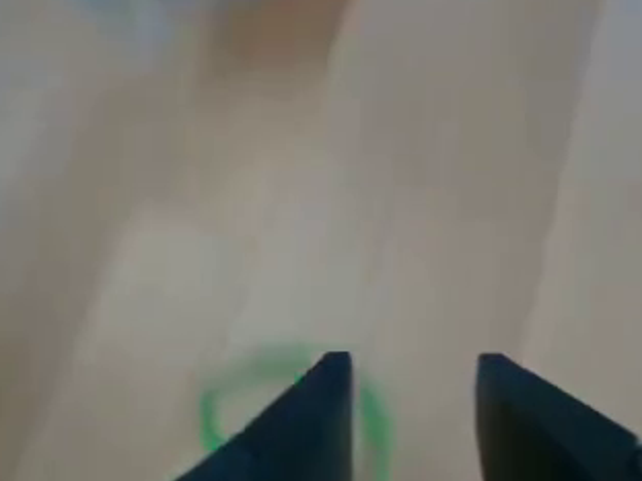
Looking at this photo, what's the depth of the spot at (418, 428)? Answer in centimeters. 20.3
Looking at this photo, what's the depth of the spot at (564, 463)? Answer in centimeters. 6.8
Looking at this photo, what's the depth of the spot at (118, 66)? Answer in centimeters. 26.3
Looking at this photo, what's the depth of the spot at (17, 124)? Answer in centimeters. 25.6
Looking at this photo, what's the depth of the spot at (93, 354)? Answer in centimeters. 21.9
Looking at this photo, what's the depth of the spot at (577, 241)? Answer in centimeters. 22.4
